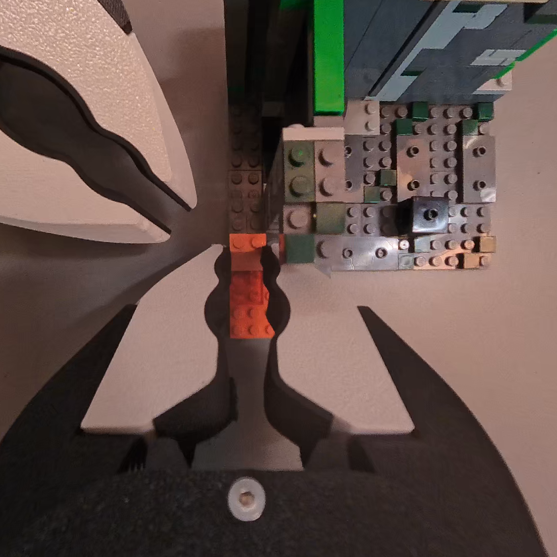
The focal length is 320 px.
<question>Which one is closer to the lens, the spot at pixel 523,300 or the spot at pixel 59,545, in this image?
A. the spot at pixel 523,300
B. the spot at pixel 59,545</question>
<answer>B</answer>
<question>Which one is closer to the lens, the spot at pixel 488,43 or the spot at pixel 202,112, in this image?
A. the spot at pixel 202,112
B. the spot at pixel 488,43</question>
<answer>B</answer>
<question>Which one is closer to the lens, the spot at pixel 154,36 or the spot at pixel 384,361, in this image?
A. the spot at pixel 154,36
B. the spot at pixel 384,361</question>
<answer>B</answer>
<question>Range to the spot at pixel 118,118?
A. 8.9 cm
B. 13.5 cm</question>
<answer>A</answer>
